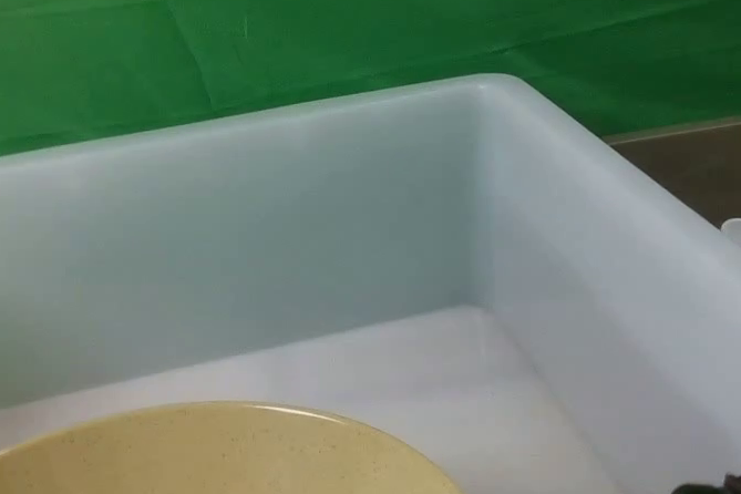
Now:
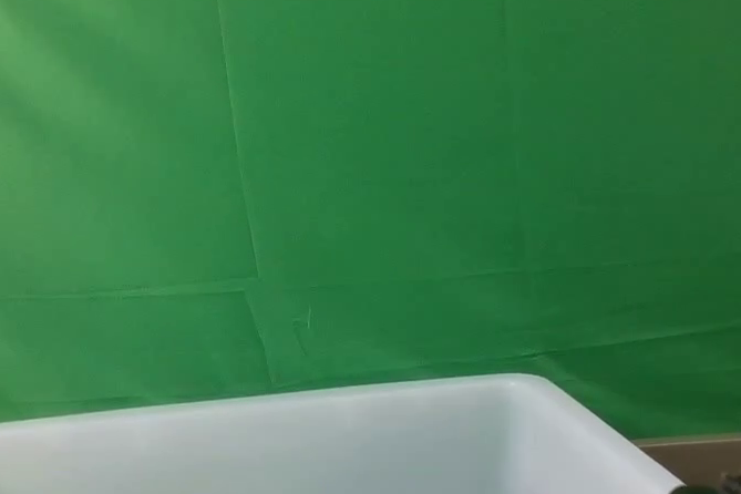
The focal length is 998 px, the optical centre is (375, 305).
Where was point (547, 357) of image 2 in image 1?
[519, 50]
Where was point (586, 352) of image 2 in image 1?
[562, 42]
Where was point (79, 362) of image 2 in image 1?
out of view
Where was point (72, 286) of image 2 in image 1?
out of view
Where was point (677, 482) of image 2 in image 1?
[668, 195]
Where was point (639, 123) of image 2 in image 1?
out of view
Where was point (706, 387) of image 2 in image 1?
[694, 71]
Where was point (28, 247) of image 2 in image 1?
out of view
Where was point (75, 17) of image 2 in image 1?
out of view
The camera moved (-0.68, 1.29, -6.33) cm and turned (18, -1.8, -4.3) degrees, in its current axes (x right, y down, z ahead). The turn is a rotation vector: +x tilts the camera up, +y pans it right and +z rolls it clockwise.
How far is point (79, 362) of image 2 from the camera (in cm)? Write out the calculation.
Same point in image 1: out of view, so can't triangulate
Estimated depth ≈ 67.2 cm
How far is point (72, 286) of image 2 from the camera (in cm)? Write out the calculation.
Same point in image 1: out of view, so can't triangulate
Estimated depth ≈ 66.2 cm
